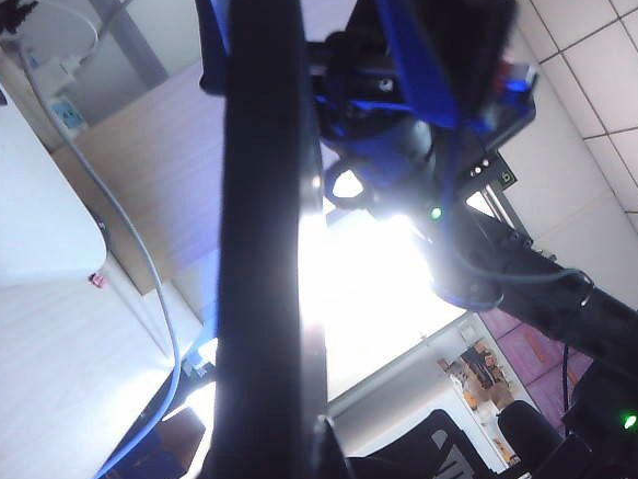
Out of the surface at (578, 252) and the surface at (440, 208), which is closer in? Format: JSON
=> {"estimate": "surface at (440, 208)"}
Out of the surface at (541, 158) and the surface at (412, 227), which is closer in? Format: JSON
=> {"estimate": "surface at (412, 227)"}
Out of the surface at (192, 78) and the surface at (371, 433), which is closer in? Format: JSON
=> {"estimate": "surface at (192, 78)"}
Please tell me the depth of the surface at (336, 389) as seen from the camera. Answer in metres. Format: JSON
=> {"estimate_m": 2.9}
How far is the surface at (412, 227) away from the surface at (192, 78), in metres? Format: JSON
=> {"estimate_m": 0.4}
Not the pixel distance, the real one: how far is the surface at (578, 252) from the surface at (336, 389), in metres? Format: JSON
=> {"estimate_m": 1.7}
